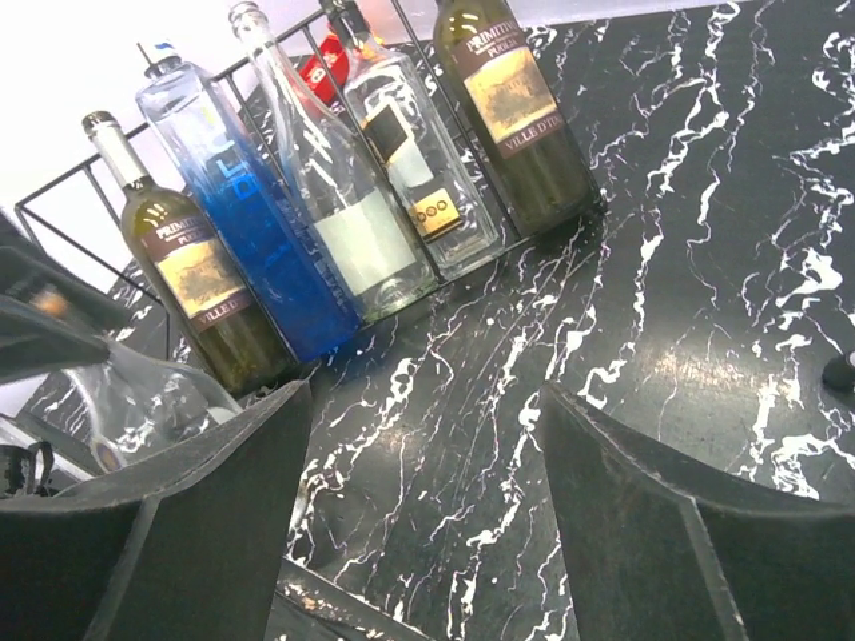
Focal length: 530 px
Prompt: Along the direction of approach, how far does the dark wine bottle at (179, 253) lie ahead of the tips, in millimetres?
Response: ~274 millimetres

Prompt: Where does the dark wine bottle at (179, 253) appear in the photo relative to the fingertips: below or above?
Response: Above

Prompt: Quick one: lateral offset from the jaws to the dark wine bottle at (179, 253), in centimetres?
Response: Left 22.4 centimetres

